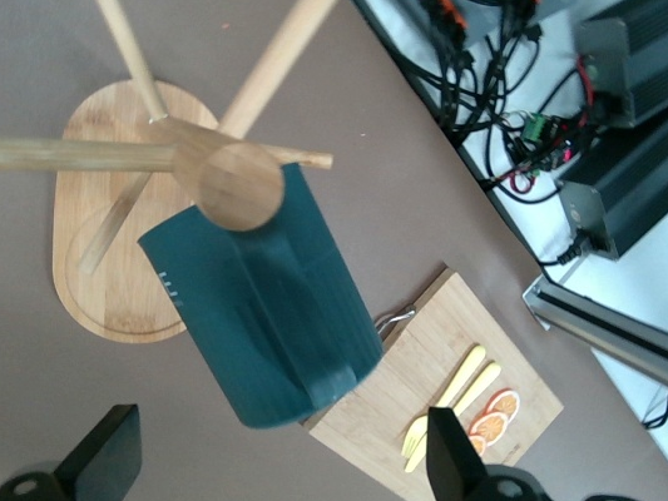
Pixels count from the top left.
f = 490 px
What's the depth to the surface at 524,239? 24.0 inches.
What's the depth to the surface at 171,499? 19.1 inches.
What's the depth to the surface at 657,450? 35.5 inches.
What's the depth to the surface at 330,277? 7.9 inches.
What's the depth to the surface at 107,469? 5.0 inches.
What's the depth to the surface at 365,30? 17.1 inches.
